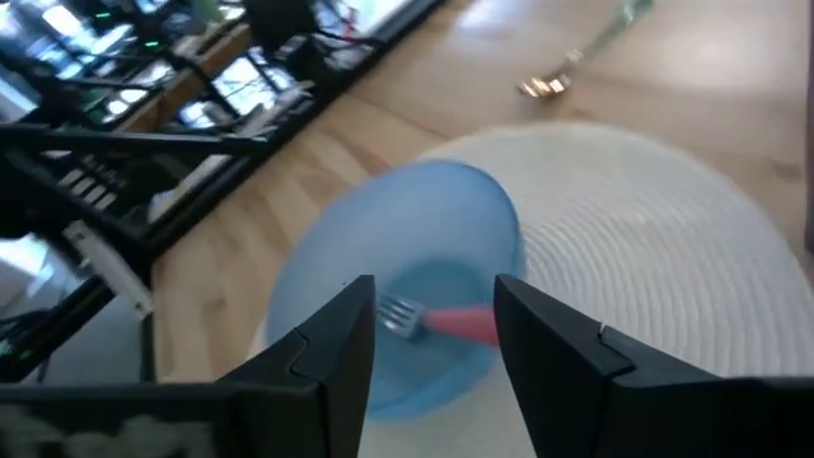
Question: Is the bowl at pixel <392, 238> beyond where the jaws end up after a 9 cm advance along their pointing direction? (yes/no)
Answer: yes

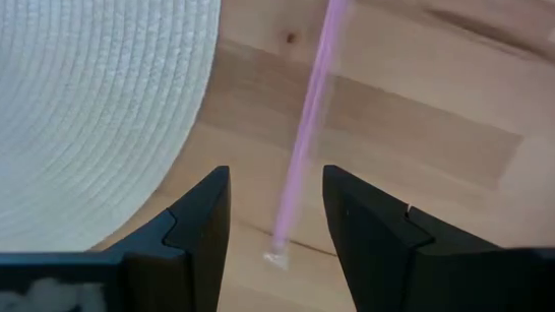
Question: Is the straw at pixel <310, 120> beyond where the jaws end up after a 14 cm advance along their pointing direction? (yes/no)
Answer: no

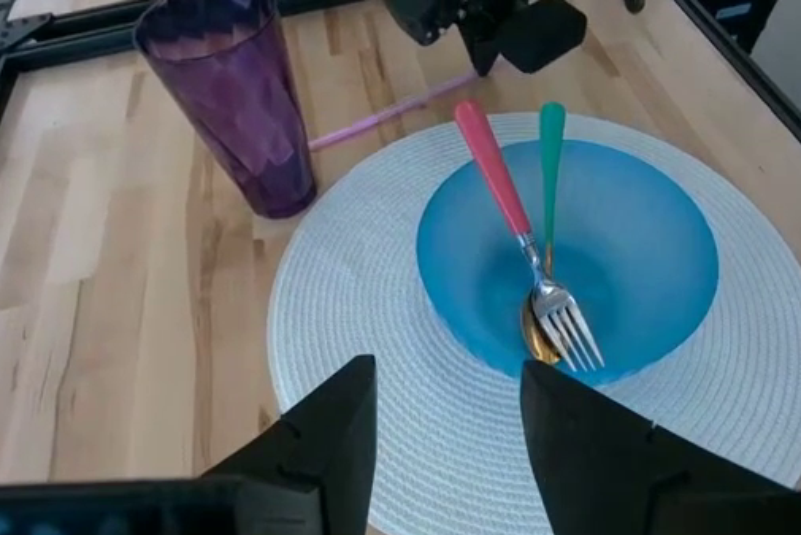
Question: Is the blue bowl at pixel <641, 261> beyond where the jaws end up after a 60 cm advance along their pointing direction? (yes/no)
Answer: no

